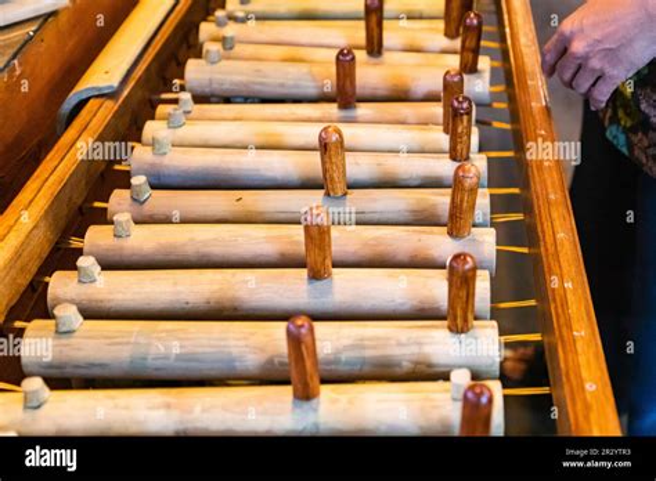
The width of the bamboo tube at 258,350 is five centimetres.
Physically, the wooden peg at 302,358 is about eight centimetres in length.
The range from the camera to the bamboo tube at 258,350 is one hundred forty-three centimetres.
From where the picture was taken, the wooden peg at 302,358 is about one hundred thirty-three centimetres away.
